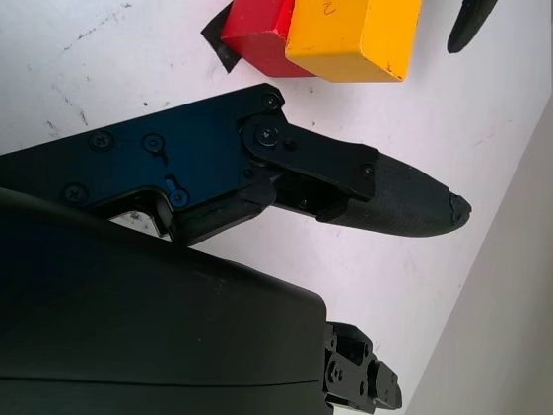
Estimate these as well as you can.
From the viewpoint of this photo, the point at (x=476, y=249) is 26.9 inches away.
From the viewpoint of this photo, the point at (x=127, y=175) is 3.0 inches away.
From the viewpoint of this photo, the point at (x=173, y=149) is 3.2 inches away.
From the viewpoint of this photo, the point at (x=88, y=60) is 7.2 inches away.
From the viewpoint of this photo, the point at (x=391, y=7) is 7.1 inches away.
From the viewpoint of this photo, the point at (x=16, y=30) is 6.4 inches away.
